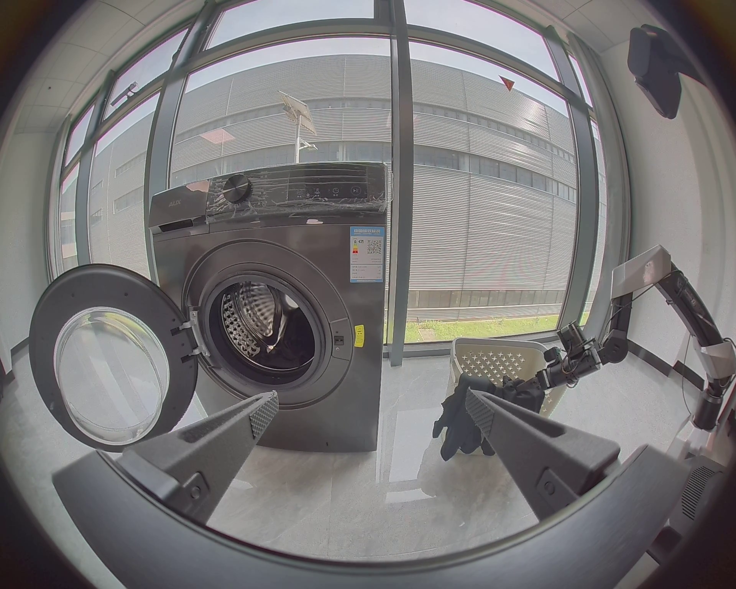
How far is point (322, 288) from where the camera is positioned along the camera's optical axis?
0.402m

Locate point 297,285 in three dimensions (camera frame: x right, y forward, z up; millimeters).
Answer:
(-147, 401, 18)

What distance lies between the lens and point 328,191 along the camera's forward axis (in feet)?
1.108

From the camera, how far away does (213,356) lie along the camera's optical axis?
44.1 cm

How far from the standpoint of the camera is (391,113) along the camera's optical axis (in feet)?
2.572

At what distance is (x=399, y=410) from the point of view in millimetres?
764

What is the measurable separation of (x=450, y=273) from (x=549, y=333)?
1093mm

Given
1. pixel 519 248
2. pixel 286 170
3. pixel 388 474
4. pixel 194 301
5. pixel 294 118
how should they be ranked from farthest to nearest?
pixel 519 248 → pixel 294 118 → pixel 388 474 → pixel 194 301 → pixel 286 170

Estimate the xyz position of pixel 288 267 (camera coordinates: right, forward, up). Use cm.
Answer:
(-16.2, 38.7, 5.5)

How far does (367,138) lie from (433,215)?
51.1 centimetres

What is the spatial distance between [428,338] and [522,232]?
889 mm

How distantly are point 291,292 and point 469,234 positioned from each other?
984 mm

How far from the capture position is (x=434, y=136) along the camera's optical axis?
0.817m

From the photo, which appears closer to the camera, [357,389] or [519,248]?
[357,389]

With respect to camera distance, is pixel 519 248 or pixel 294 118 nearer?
pixel 294 118

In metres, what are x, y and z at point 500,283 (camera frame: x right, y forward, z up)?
(0.824, 1.096, 0.069)

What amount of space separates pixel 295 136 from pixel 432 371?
1425mm

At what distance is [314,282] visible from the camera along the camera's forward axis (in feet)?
1.307

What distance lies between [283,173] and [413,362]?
1071 millimetres

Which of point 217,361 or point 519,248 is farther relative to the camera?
point 519,248

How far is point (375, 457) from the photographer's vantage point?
0.559 metres

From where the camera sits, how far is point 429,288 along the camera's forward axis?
107.3cm

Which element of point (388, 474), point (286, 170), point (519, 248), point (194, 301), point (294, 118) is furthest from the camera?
point (519, 248)
